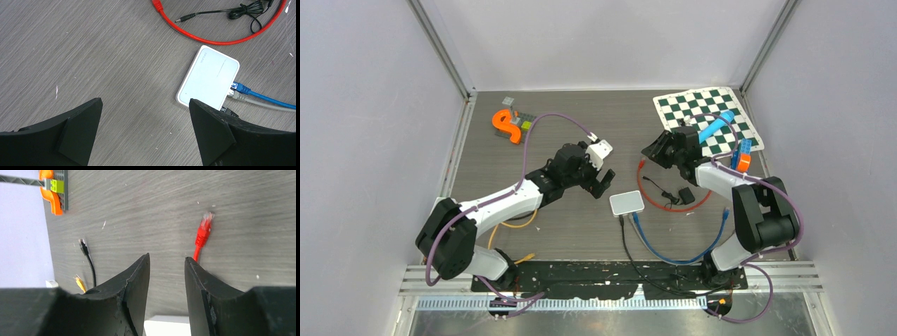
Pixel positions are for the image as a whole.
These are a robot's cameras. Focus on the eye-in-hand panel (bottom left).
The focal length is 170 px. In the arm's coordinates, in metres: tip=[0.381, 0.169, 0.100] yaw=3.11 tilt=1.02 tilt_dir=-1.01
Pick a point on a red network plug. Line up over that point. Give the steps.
Red network plug: at (203, 229)
Spot straight below the gripper: (212, 249)
Offset right in the picture ≈ -0.009 m
Offset up in the picture ≈ 0.025 m
Picture right, in the arm's axes = (cos(yaw), sin(yaw)) = (cos(3.11), sin(3.11)) = (-1.000, 0.032)
Picture up, in the arm's axes = (-sin(yaw), cos(yaw)) = (-0.032, -1.000)
Move = offset right × picture right + offset up × picture up = -0.009 × (-1.000, 0.032) + 0.025 × (-0.032, -1.000) = (0.008, -0.025) m
Goal = tip + move = (0.381, 0.169) + (0.008, -0.025) = (0.389, 0.144) m
Distance to move = √(0.008² + (-0.025)²) = 0.026 m
Lined up already (within 0.02 m)? 0.026 ≥ 0.02, so no
